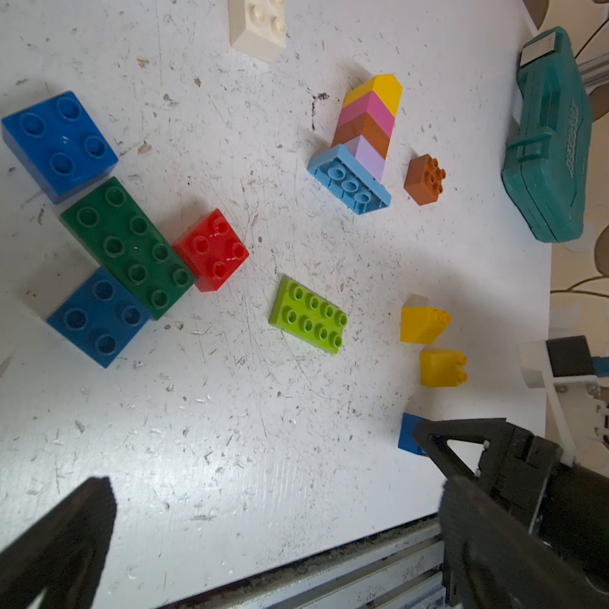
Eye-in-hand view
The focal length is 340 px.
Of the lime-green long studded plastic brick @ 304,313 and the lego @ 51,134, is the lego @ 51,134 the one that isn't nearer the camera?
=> No.
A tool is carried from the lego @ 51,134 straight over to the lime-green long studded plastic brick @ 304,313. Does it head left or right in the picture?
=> Right.
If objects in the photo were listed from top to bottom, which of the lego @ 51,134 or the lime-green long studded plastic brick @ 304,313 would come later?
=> The lime-green long studded plastic brick.
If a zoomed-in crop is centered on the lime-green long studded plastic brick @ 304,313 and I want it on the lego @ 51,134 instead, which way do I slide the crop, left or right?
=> Left.
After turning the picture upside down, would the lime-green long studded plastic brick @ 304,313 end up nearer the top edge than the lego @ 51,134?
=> Yes.
